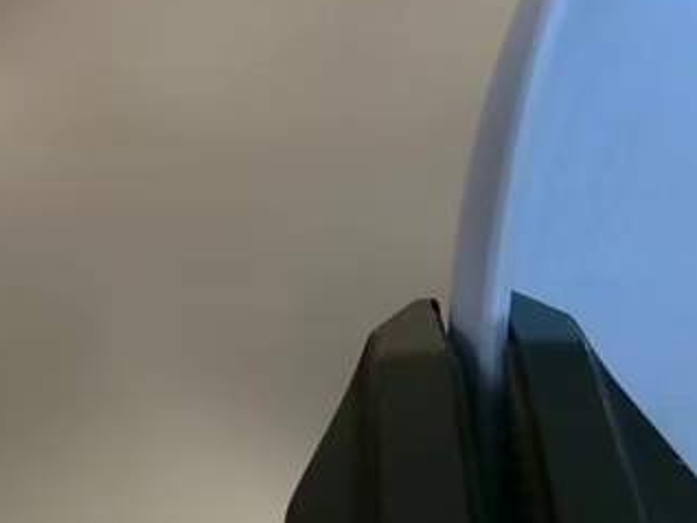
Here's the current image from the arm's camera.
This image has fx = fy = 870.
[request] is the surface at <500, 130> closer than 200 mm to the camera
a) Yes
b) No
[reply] a
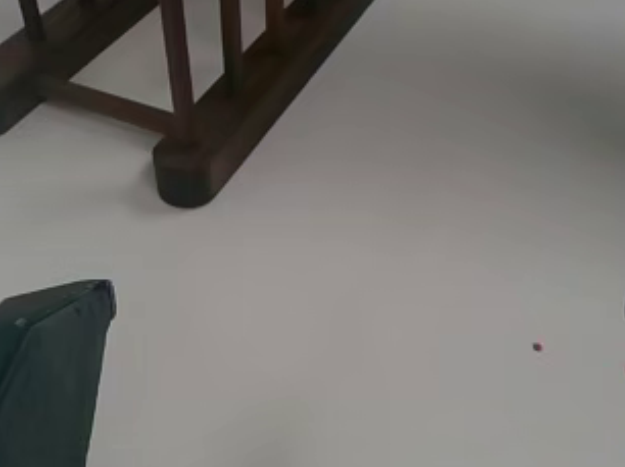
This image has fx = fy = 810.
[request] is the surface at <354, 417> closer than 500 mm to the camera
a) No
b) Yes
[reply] b
